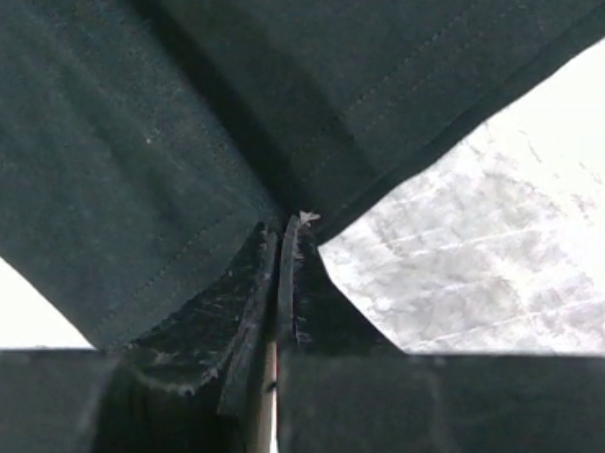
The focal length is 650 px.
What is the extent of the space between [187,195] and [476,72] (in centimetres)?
8.6

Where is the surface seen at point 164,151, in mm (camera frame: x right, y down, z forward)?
(-38, -21, 175)

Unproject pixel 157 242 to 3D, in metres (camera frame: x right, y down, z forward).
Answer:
(-0.042, 0.004, 0.191)

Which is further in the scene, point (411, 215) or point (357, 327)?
point (411, 215)

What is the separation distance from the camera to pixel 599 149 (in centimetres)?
17.6

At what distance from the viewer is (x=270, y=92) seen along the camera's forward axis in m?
0.168

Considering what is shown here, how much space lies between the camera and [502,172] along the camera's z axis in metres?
0.179

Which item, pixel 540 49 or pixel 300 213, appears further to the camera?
pixel 300 213

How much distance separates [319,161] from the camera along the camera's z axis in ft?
0.580

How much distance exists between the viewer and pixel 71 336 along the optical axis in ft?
0.676

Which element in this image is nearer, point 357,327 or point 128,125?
point 357,327

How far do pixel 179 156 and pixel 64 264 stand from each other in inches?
2.02

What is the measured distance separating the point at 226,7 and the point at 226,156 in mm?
39

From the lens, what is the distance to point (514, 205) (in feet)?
0.605

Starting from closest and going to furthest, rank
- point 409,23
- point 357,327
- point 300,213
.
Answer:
point 357,327 → point 409,23 → point 300,213

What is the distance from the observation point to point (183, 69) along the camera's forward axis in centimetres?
16.5

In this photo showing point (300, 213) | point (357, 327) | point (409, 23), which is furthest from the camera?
point (300, 213)

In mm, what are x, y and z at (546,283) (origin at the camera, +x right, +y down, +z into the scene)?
(74, 17, 198)

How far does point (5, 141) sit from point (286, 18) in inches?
3.36

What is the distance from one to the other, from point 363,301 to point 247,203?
4.9cm

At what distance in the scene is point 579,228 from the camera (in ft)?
0.617

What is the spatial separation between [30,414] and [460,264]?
0.564 feet

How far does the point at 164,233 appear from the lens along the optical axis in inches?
7.44
